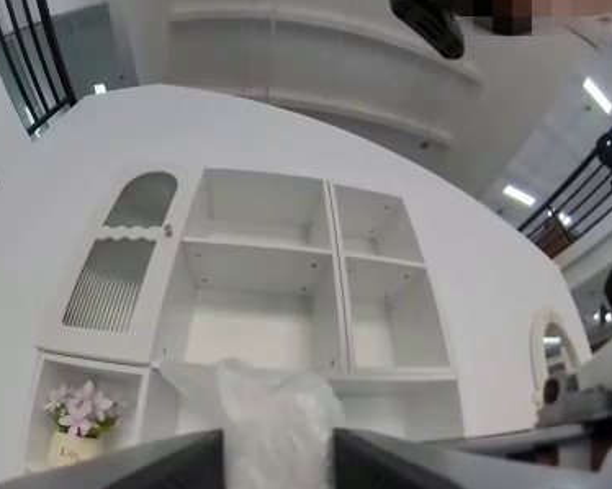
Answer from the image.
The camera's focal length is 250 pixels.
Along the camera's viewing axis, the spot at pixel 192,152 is 49.4 in out.
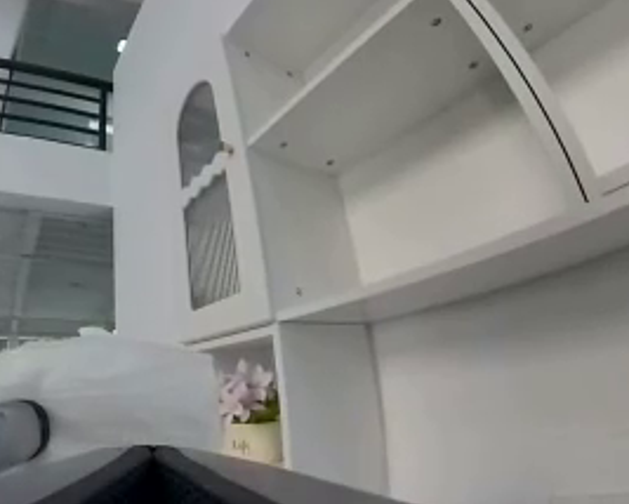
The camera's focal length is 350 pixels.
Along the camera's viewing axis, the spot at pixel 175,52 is 60.2 in out.
